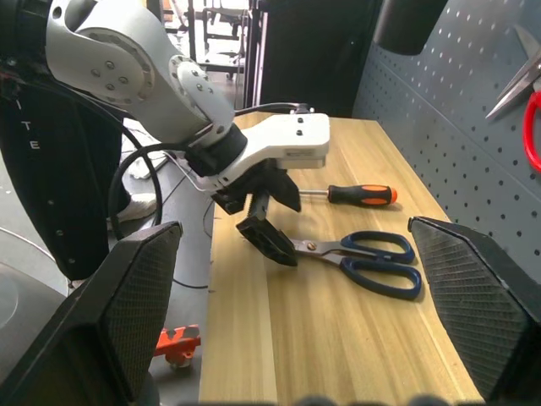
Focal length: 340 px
For someone behind the camera facing the same way, is the scissors on their left-hand side?
A. no
B. yes
-> A
If air were blown at the scissors from the outside inward toward the photo's middle, which way would the scissors be pushed, right or left?
A. right
B. left
-> B
